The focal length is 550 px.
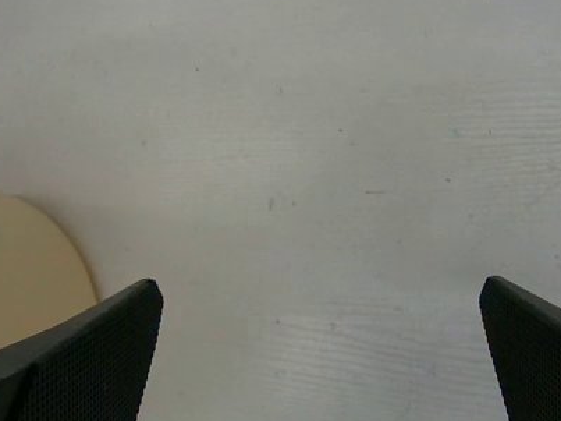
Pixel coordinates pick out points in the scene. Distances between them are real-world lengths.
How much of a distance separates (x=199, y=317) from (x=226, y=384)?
0.043 meters

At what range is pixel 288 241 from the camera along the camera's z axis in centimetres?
31.3

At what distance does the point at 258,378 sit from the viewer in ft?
1.054

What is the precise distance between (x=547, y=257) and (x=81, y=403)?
219mm

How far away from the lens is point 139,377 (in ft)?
0.446

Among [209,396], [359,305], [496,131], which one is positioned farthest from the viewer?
[209,396]

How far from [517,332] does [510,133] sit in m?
0.165

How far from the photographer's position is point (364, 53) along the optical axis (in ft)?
0.961

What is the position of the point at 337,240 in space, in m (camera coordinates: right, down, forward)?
(0.032, 0.016, 0.299)

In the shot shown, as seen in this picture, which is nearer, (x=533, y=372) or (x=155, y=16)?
(x=533, y=372)

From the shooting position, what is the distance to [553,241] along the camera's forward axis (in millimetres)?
248

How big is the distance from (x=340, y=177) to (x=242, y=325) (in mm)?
105

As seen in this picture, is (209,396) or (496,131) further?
(209,396)

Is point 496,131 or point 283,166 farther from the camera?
point 283,166

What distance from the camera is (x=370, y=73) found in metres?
0.291

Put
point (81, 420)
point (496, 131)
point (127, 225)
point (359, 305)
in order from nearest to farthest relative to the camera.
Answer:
point (81, 420) < point (496, 131) < point (359, 305) < point (127, 225)

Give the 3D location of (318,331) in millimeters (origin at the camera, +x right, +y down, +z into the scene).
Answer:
(21, 67, 304)

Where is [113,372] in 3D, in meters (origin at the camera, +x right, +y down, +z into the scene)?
(-0.036, 0.035, 0.120)

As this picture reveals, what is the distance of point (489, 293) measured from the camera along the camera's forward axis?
0.139 m

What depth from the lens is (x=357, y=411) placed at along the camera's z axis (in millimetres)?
293

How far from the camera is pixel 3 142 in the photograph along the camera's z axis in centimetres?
42.3

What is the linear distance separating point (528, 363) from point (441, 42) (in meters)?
0.203

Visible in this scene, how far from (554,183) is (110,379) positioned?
21.6 cm
